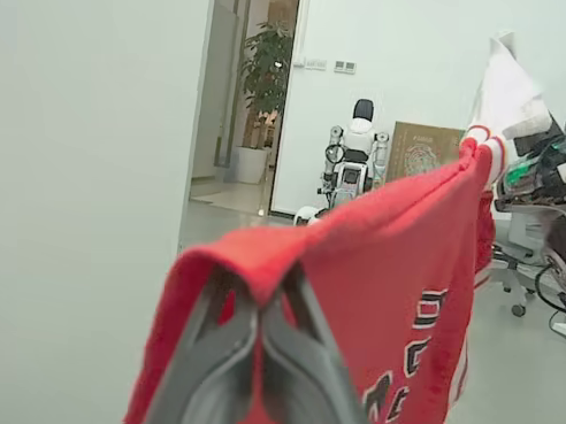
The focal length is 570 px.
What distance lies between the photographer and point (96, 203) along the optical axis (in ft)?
3.407

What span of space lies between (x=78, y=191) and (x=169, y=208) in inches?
13.59

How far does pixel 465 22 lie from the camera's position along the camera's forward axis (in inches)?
167.98

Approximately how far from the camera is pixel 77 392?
1088 mm

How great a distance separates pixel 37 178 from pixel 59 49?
20.7 centimetres

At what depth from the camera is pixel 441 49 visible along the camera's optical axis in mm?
4330

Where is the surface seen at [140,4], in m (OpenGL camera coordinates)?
(-0.272, 0.397, -1.052)

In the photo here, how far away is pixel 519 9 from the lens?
13.690ft

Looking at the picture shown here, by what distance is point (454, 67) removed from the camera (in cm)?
429.7

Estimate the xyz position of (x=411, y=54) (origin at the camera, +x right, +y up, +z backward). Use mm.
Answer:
(959, 1202, -4372)

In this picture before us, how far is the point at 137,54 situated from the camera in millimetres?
1066

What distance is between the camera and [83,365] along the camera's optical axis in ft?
3.570

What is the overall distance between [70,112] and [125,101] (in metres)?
0.160

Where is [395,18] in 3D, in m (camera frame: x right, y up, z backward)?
(0.844, 1.484, -4.399)

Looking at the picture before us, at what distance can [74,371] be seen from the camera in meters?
1.068
